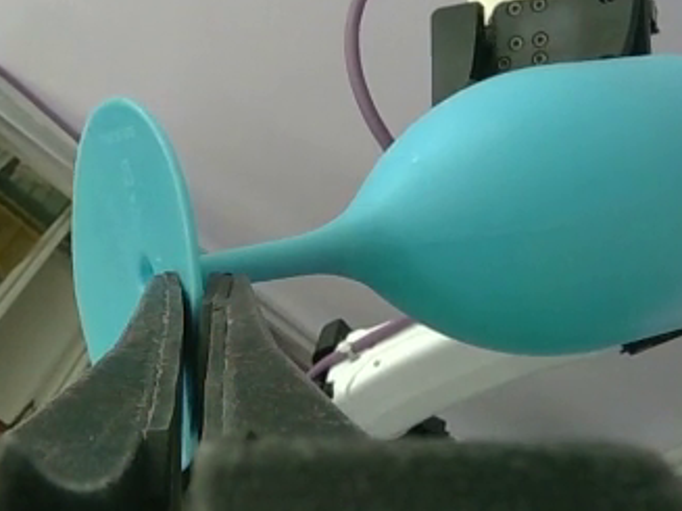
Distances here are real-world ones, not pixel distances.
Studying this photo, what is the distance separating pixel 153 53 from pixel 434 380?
459mm

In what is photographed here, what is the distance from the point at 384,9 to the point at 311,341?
37.0 cm

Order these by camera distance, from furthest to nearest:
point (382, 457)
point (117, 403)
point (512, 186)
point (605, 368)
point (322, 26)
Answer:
point (605, 368) > point (322, 26) > point (512, 186) > point (117, 403) > point (382, 457)

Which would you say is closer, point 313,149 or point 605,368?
point 313,149

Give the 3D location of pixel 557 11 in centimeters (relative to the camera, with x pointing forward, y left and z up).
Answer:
(32.8, -8.6, 9.7)

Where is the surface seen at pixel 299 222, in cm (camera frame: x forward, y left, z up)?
(86.7, 4.6, 3.6)

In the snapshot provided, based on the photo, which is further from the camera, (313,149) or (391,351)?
(313,149)

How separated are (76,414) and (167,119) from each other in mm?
778

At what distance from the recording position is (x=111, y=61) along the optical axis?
0.80 metres

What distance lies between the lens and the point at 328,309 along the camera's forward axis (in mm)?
884

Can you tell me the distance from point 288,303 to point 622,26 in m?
0.62

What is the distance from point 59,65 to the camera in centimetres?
81.7

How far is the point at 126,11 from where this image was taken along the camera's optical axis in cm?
76.7

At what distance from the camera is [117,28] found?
2.557ft

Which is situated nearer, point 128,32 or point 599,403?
point 128,32

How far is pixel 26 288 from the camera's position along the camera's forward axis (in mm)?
2657

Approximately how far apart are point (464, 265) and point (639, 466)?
0.439 feet

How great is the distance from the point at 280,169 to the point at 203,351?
2.431 feet

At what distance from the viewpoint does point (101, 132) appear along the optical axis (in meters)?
0.18

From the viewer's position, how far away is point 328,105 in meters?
0.78

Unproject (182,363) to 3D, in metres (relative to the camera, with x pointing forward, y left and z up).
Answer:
(0.098, 0.019, -0.013)

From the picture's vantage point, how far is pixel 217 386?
9.1cm

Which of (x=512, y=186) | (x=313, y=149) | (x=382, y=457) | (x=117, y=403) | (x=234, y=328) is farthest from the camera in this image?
(x=313, y=149)
